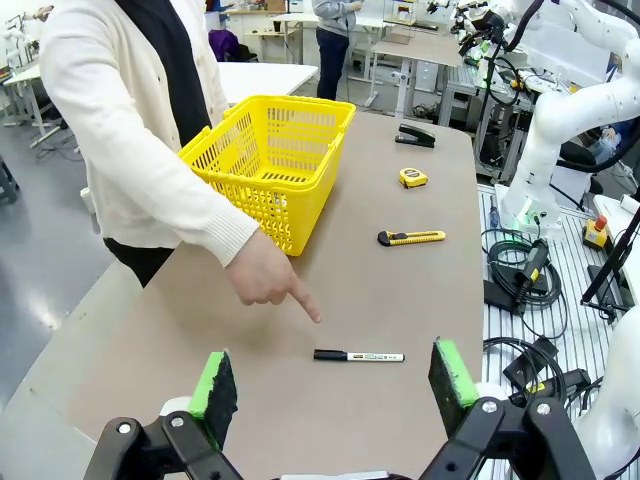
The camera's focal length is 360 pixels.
how far between the black cap @ (330, 355) and the yellow lattice basket @ (271, 160)
Answer in a sentence.

The distance separating the black cap @ (330, 355) and the yellow lattice basket @ (271, 160) is roughly 529 mm.

Let me know the depth of the yellow lattice basket @ (271, 160). Answer in a sentence.

The distance between the lens and the yellow lattice basket @ (271, 160) is 872 mm.

Which is further into the scene, the point at (320, 43) or the black cap @ (330, 355)? Answer in a sentence.

Given the point at (320, 43) and the black cap @ (330, 355), the farther one from the lens is the point at (320, 43).

Find the depth of the yellow utility knife @ (412, 236). Answer in a sentence.

The photo places the yellow utility knife @ (412, 236) at a depth of 713 mm.

What's the range from the camera to the point at (537, 81)? Answer in a sentence.

The distance between the camera and the point at (537, 81) comes out to 1965 mm.

